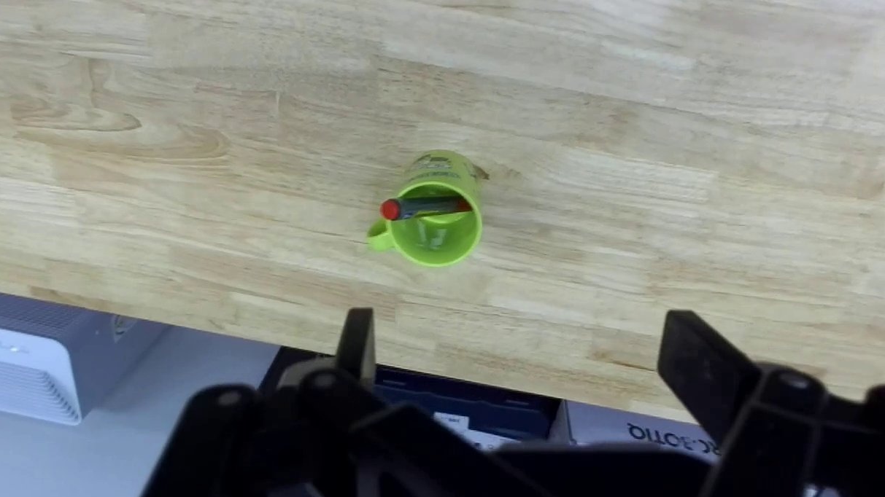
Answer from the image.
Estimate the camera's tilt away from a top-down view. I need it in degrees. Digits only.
28

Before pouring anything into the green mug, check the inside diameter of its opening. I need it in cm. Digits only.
8

